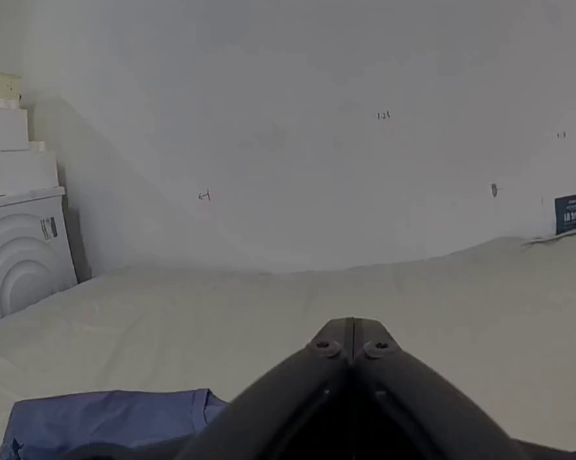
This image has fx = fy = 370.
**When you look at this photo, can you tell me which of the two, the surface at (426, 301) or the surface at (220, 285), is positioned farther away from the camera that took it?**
the surface at (220, 285)

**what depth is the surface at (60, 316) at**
around 906mm

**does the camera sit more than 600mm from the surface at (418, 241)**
yes

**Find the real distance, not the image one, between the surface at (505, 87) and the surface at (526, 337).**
around 848mm

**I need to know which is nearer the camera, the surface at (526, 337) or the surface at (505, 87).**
the surface at (526, 337)

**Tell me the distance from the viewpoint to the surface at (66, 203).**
around 1462mm

